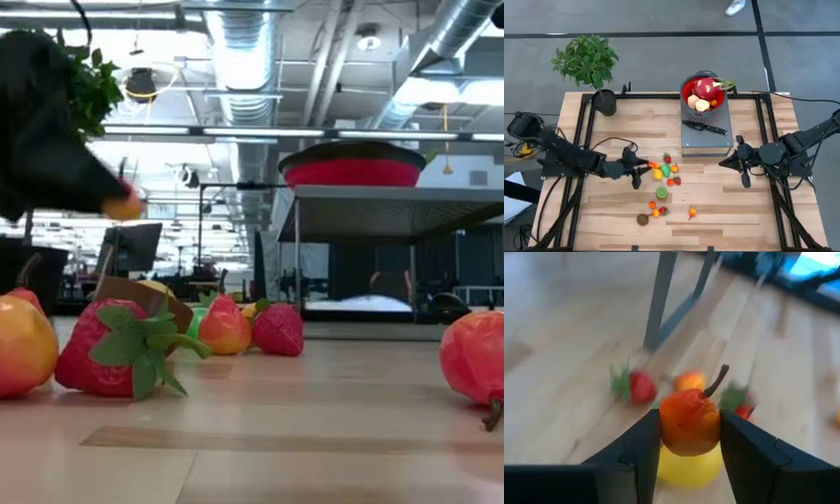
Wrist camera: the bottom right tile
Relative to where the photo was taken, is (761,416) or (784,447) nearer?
(784,447)

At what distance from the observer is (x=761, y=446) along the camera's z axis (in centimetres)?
6.8

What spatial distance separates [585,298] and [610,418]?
0.20 meters

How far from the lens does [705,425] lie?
0.09 metres

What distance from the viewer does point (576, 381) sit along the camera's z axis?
22.5 centimetres

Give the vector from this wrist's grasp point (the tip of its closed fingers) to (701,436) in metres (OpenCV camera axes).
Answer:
(0.002, 0.004, -0.015)

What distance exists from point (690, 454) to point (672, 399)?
0.083ft

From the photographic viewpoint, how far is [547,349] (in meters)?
0.24

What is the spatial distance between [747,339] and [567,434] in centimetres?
28.9

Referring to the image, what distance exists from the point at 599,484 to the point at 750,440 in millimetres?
53

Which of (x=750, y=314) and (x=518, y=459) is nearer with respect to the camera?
(x=518, y=459)

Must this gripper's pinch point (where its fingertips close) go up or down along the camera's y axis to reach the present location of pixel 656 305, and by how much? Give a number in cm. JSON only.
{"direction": "up", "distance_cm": 9.4}

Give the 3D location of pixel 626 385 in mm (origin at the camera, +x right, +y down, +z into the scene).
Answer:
(-42, 7, 208)

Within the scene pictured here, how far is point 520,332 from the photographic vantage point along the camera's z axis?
249 millimetres

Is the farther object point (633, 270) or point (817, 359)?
point (633, 270)

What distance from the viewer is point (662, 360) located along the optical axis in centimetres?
27.6

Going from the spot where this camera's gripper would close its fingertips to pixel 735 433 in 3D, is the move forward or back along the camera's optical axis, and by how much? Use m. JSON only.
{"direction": "back", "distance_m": 0.026}

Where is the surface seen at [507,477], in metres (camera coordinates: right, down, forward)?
(-0.025, 0.015, 0.034)

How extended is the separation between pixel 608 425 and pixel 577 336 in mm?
125

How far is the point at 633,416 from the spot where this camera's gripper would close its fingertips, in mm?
117

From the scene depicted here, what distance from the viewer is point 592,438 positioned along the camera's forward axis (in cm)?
19.1

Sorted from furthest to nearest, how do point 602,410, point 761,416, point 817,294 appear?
point 817,294 > point 761,416 > point 602,410

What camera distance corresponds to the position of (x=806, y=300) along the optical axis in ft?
1.72

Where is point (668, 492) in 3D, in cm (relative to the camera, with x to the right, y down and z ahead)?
(-0.2, 9.0, 17.8)

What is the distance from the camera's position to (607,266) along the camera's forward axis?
399mm

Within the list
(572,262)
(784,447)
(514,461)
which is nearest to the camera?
(784,447)

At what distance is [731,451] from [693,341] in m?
0.24
